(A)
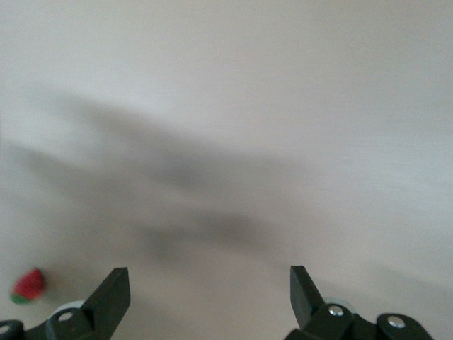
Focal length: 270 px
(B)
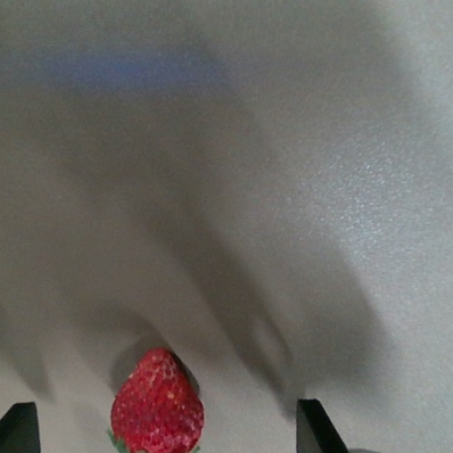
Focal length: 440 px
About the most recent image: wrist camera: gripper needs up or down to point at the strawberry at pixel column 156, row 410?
up

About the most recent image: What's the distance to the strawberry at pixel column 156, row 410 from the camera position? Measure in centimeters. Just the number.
13.9

